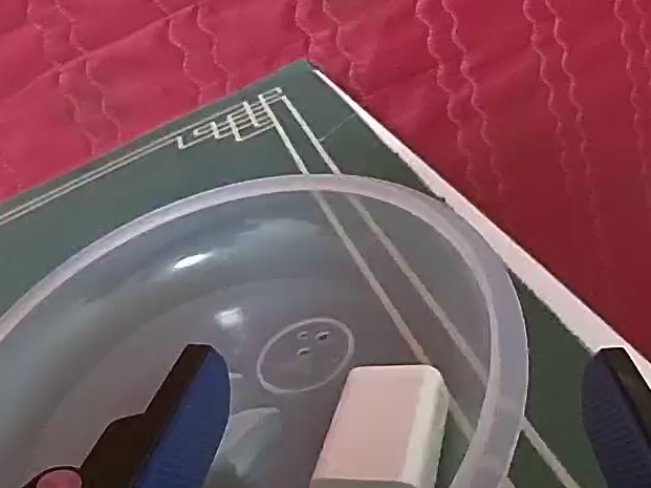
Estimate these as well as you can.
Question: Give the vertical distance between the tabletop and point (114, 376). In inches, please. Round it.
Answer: 0 inches.

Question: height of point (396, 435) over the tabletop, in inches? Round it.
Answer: 1 inch.

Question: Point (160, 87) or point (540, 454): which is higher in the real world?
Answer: Point (160, 87).

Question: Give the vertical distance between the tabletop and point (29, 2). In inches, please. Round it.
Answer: 5 inches.

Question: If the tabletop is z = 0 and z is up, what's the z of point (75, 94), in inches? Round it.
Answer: 2 inches.

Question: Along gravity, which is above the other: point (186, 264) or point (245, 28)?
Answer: Point (245, 28).

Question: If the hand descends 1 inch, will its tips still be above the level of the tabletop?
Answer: Yes.

